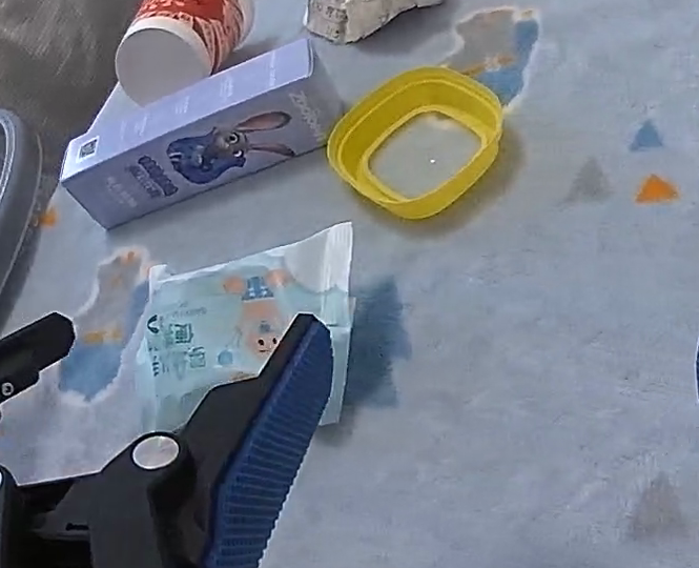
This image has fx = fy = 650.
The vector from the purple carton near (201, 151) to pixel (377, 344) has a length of 5.3 inches.
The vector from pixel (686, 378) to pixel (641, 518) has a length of 1.9 inches.
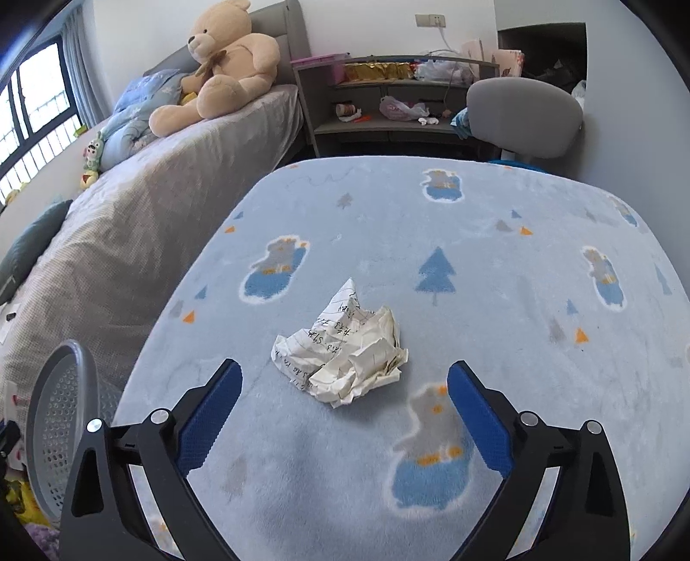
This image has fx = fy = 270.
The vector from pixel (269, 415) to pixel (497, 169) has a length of 16.5 inches.
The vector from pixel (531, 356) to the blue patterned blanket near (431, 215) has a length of 6.9 inches.
